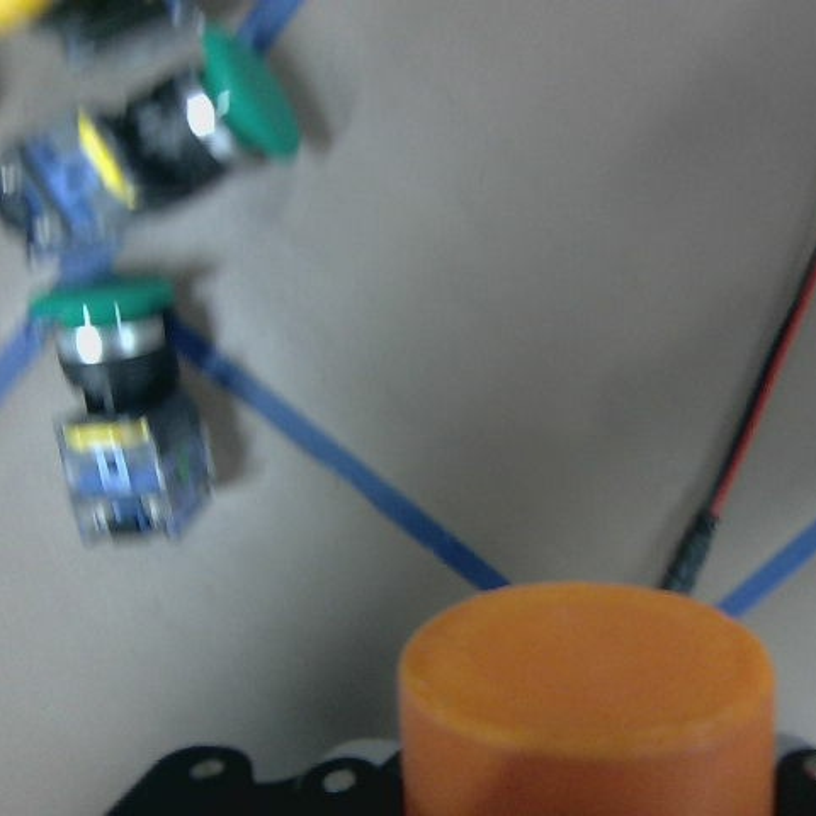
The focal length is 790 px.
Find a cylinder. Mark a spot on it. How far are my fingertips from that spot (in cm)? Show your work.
Where the fingertips would meet: at (553, 693), depth ≈ 16.0 cm
Cylinder: at (558, 697), depth ≈ 10.9 cm
Forward = object depth - fingertip depth = 10.9 - 16.0 = -5.1 cm
Right of the fingertips ≈ -0.3 cm
Down from the fingertips ≈ -1.8 cm
Straight-line distance = √(forward² + right² + down²) = √((-5.1)² + (-0.3)² + (-1.8)²) = 5.4 cm
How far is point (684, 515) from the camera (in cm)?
26.8
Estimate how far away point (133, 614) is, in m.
0.283
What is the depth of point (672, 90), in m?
0.227
